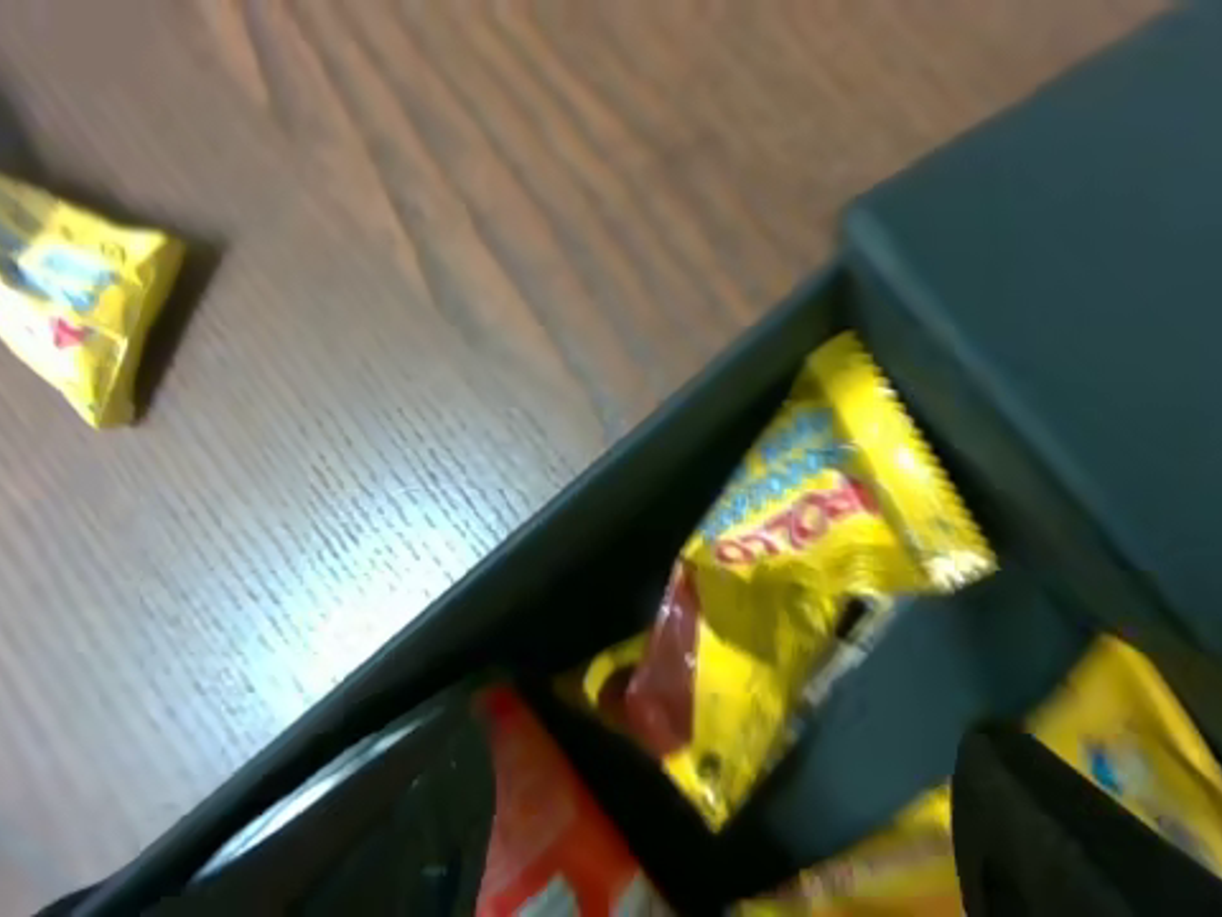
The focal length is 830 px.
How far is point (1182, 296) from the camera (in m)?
0.127
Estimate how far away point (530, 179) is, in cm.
21.8
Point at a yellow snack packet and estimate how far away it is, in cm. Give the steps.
Location: (838, 531)
Edges: (621, 726), (922, 441)
Apparent span = √((922 - 621)² + (726 - 441)²) = 415 px
Physical span ≈ 8.6 cm
Depth = focal length · physical span / apparent span = 830 · 8.6 / 415 = 17.2 cm
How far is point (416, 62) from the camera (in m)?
0.224
